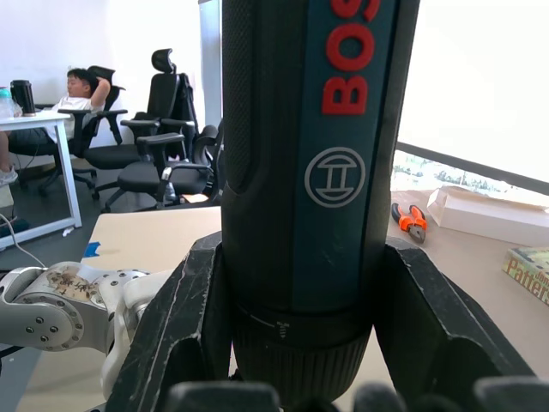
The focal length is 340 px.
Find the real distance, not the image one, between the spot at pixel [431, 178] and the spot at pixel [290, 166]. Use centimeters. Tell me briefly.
Around 122.8 cm.

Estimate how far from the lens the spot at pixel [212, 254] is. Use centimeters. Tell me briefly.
Its depth is about 7.5 cm.

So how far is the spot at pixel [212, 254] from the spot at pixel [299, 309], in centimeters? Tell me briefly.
Somewhere around 2.3 cm.

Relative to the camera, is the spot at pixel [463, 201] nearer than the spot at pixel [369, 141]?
No.

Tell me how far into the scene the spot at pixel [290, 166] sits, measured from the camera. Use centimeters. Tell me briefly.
It's 6.1 cm away.

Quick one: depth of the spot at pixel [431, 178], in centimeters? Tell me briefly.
Approximately 116.2 cm.

